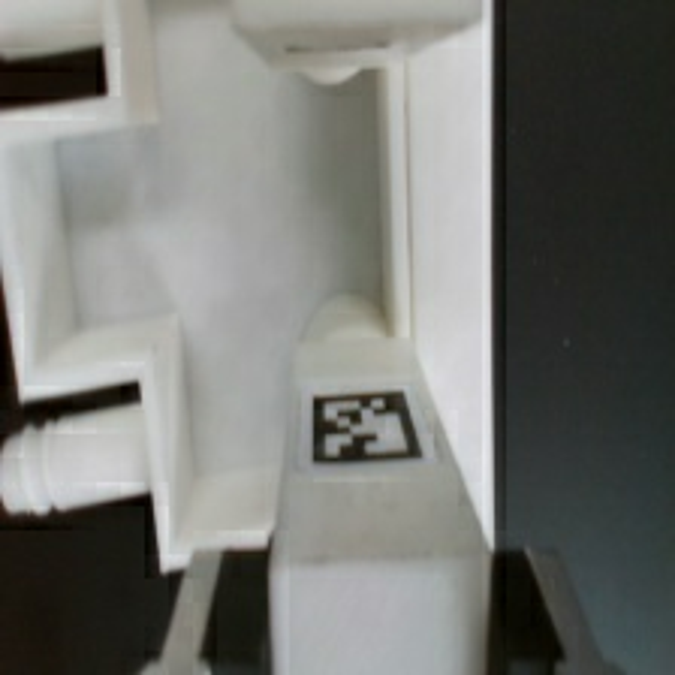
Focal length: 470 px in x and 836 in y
Input: How far back from the lens is the spot at pixel (574, 185)?
[A] 0.086 m
[B] 0.269 m
[C] 0.152 m
Output: [C] 0.152 m
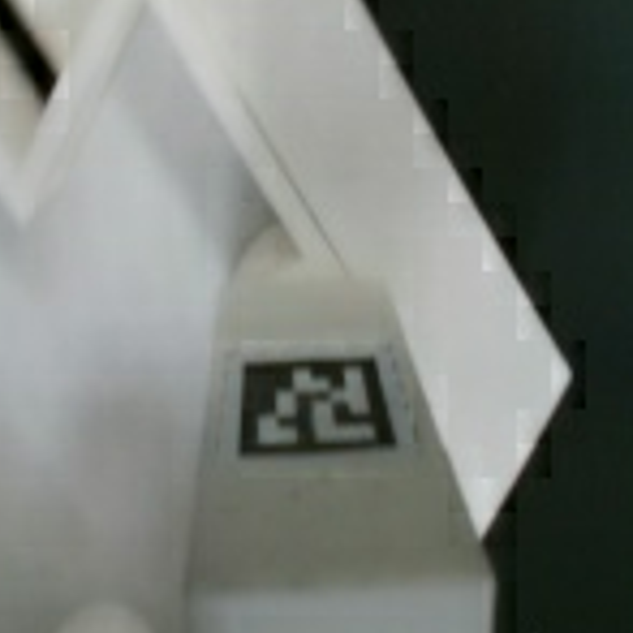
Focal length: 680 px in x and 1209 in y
Input: How far back from the lens is the spot at pixel (613, 531)?
[A] 0.428 m
[B] 0.172 m
[C] 0.271 m
Output: [B] 0.172 m
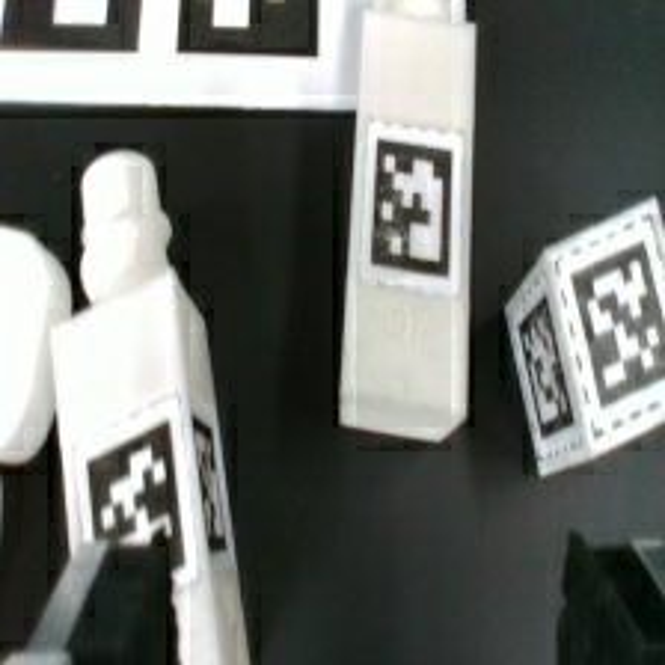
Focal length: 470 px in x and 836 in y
Input: How far back from the lens is the spot at pixel (627, 158)?
[A] 0.239 m
[B] 0.154 m
Output: [B] 0.154 m
